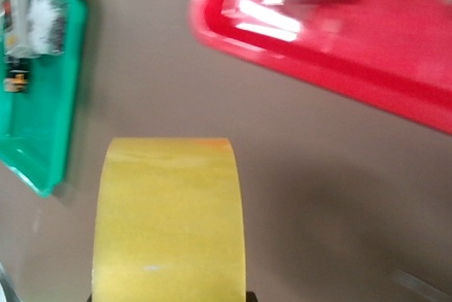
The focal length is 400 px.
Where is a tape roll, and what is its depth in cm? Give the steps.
Location: (167, 297)
Endpoints: (93, 270), (244, 270)
Span in pixels = 244 - 93 = 151 px
Real span: about 5.1 cm
Depth = focal length * real span / span in pixels = 400 * 5.1 / 151 = 13.5 cm
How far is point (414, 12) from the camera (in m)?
0.282
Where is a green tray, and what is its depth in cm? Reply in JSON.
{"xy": [30, 125], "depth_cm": 73.0}
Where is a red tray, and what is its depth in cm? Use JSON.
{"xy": [430, 62], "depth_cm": 27.7}
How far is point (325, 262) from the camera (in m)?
0.344
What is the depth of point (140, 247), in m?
0.135
